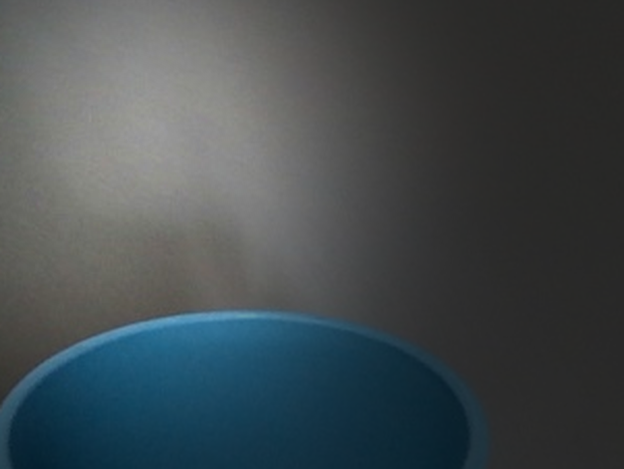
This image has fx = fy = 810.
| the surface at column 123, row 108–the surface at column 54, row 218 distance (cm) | 3.8 |
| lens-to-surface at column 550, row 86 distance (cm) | 26.3 |
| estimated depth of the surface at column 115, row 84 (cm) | 23.4 |
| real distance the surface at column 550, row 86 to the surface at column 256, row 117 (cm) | 9.8 |
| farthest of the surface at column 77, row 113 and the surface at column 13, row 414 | surface at column 77, row 113 |
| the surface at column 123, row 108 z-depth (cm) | 23.5 |
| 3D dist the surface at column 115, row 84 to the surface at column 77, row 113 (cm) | 1.4 |
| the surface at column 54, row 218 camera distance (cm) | 23.2 |
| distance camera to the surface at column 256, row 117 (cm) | 24.3 |
